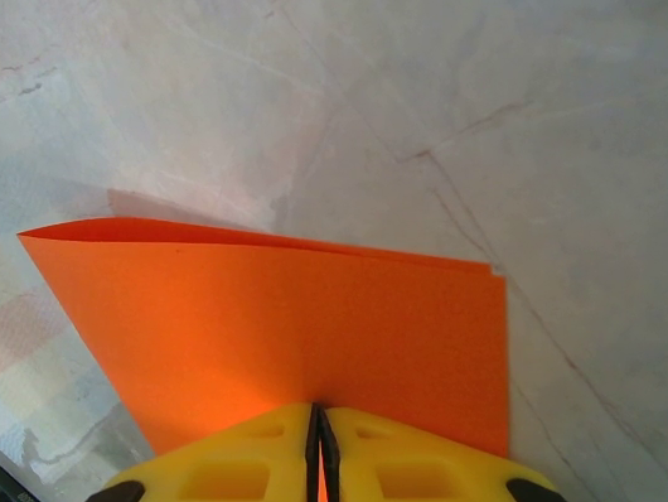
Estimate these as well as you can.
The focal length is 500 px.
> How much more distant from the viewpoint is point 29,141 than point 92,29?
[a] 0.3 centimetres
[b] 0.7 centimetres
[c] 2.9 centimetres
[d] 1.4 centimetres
[c] 2.9 centimetres
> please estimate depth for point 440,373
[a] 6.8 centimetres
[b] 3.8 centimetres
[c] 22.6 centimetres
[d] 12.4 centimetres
[a] 6.8 centimetres
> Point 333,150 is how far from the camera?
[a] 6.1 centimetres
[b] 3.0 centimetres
[a] 6.1 centimetres
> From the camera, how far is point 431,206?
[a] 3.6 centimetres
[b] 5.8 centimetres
[b] 5.8 centimetres
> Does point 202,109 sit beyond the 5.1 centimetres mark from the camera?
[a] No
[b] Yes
[b] Yes
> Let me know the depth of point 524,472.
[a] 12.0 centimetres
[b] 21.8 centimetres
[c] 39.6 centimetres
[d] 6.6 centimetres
[d] 6.6 centimetres
